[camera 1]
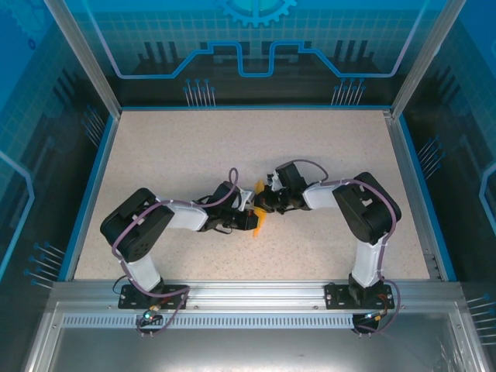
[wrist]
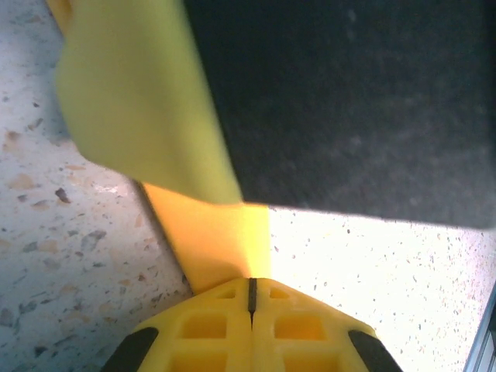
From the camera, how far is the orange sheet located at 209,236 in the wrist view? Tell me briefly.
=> It's about 8 centimeters away.
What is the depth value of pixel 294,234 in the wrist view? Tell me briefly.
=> Pixel 294,234 in the wrist view sits about 11 centimeters away.
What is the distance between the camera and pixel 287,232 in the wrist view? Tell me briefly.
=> Estimated at 11 centimeters.
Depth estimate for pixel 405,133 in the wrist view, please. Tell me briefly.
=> 3 centimeters from the camera.
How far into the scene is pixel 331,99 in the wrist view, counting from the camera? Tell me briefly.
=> It's roughly 3 centimeters from the lens.
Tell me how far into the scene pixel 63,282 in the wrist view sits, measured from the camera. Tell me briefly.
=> 7 centimeters.
